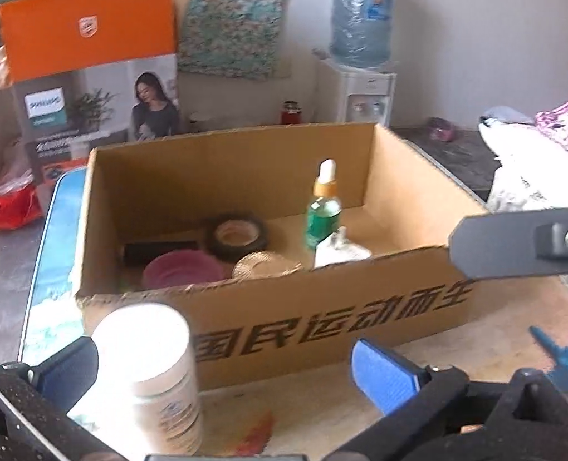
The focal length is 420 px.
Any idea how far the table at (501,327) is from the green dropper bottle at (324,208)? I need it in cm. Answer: 22.1 centimeters.
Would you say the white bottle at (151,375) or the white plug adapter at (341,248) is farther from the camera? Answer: The white plug adapter.
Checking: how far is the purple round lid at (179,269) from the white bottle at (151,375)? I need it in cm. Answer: 21.0 centimeters.
